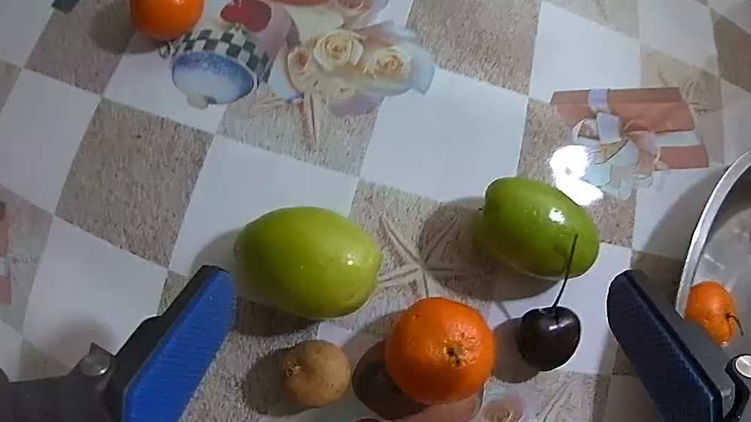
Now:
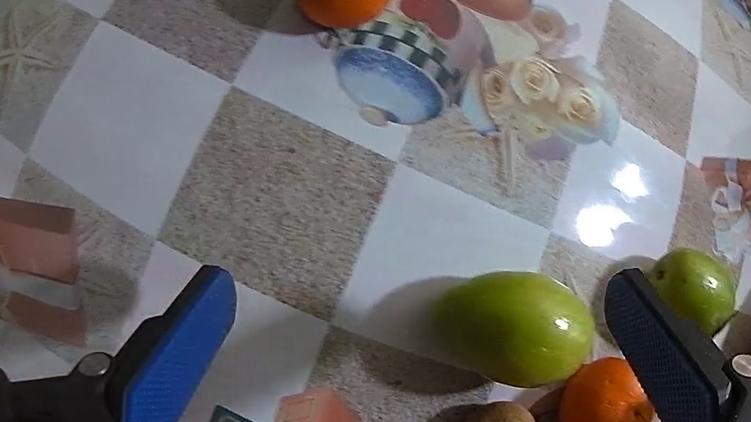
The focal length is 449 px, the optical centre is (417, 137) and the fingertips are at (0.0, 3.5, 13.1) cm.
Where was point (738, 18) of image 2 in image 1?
out of view
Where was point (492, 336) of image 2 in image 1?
[273, 267]
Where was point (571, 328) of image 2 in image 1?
[349, 256]
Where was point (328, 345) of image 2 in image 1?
[167, 288]
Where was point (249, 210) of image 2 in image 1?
[111, 184]
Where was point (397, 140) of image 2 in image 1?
[215, 117]
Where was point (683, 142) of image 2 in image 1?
[523, 80]
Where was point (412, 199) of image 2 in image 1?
[227, 161]
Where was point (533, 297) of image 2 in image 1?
[304, 227]
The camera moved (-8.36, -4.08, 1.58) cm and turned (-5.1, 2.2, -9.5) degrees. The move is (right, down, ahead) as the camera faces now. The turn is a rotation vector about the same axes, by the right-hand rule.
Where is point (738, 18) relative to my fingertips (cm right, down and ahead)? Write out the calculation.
Match in image 1: out of view, so can't triangulate
Depth by eye ≈ 23.3 cm
Right of the camera ≈ 21.1 cm
Down from the camera ≈ -7.9 cm
Offset = (right, down, depth) − fingertips = (21.1, -7.9, 23.3) − (0.0, 3.5, 13.1) = (21.1, -11.4, 10.2) cm
Would the fingertips close on that exact spot? no
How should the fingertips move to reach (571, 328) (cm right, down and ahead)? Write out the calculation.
Match in image 1: (349, 256)
Lens distortion: too large to triangulate
Depth by eye ≈ 12.6 cm
Right of the camera ≈ 4.8 cm
Down from the camera ≈ 6.0 cm
Offset = (right, down, depth) − fingertips = (4.8, 6.0, 12.6) − (0.0, 3.5, 13.1) = (4.8, 2.5, -0.5) cm
Would the fingertips close on that exact spot? no
